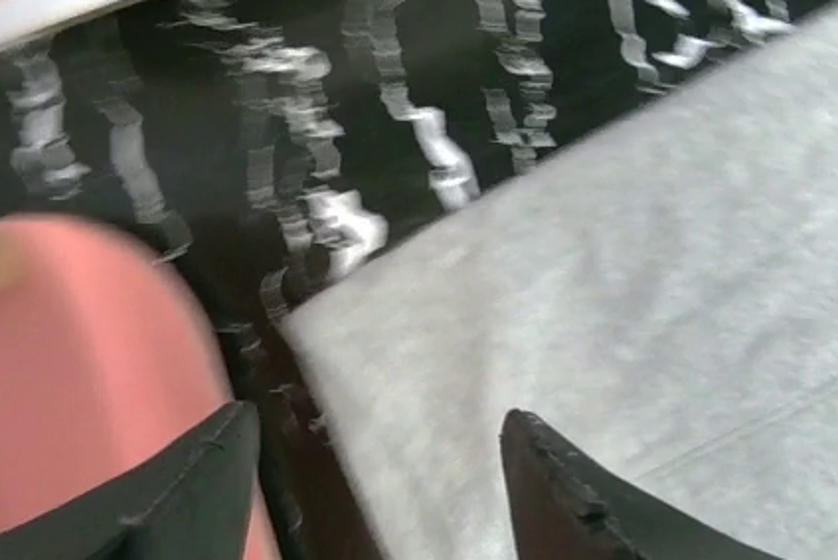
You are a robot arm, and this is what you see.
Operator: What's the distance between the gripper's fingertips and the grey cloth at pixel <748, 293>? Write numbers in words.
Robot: two hundred thirty-one millimetres
